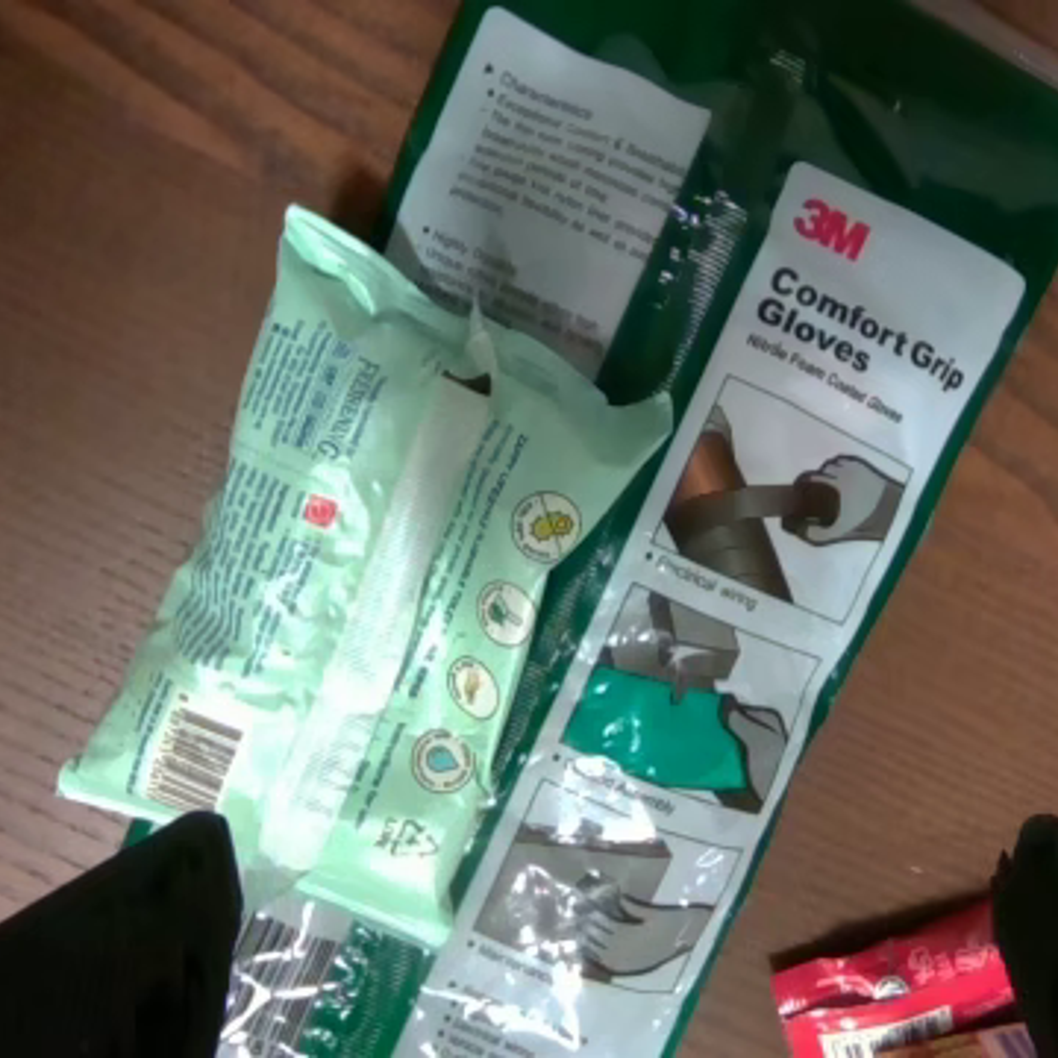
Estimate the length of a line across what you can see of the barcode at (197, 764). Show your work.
True size ~ 1.4 cm
Edges: (157, 749), (226, 775)
Size in the image = sqrt((226 - 157)**2 + (775 - 749)**2) = 74 px
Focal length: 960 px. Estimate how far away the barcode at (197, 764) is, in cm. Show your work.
Depth = focal length * true size / size in the image = 960 * 1.4 / 74 = 18.2 cm
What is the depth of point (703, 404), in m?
0.199
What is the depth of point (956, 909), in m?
0.242
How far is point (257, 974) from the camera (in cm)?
20.9
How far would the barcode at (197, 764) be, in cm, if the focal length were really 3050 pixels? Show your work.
Depth = focal length * true size / size in the image = 3050 * 1.4 / 74 = 57.7 cm
